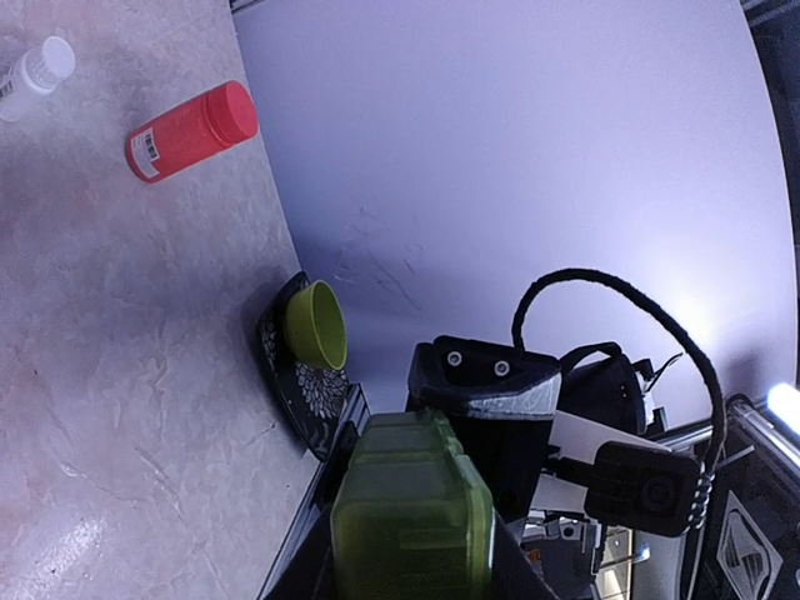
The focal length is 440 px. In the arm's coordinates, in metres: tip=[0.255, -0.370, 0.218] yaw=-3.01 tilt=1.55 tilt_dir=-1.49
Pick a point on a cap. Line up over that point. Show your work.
Cap: pixel (51, 61)
Where the gripper would land: left of the image
Error right in the image ~ -0.183 m, ignoring height (the point only appears right of the landing spot because of the viewpoint)
Error up in the image ~ 0.155 m
Image right, in the arm's axes = (cos(yaw), sin(yaw)) = (cos(-3.01), sin(-3.01)) = (-0.991, -0.131)
Image up, in the arm's axes = (-sin(yaw), cos(yaw)) = (0.131, -0.991)
Move = error right * image right + error up * image up = -0.183 * (-0.991, -0.131) + 0.155 * (0.131, -0.991) = (0.202, -0.130) m
Target = tip + move = (0.255, -0.370) + (0.202, -0.130) = (0.457, -0.500) m
Length of the move = sqrt(0.202**2 + (-0.130)**2) = 0.240 m
Lined up already (within 0.02 m)? 0.240 >= 0.02, so no
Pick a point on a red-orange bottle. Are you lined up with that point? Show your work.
Red-orange bottle: pixel (218, 119)
Where the gripper would land: left of the image
Error right in the image ~ -0.107 m, ignoring height (the point only appears right of the landing spot because of the viewpoint)
Error up in the image ~ 0.264 m
Image right, in the arm's axes = (cos(yaw), sin(yaw)) = (cos(-3.01), sin(-3.01)) = (-0.991, -0.131)
Image up, in the arm's axes = (-sin(yaw), cos(yaw)) = (0.131, -0.991)
Move = error right * image right + error up * image up = -0.107 * (-0.991, -0.131) + 0.264 * (0.131, -0.991) = (0.141, -0.248) m
Target = tip + move = (0.255, -0.370) + (0.141, -0.248) = (0.396, -0.618) m
Length of the move = sqrt(0.141**2 + (-0.248)**2) = 0.285 m
Lined up (within 0.02 m)? 0.285 >= 0.02, so no
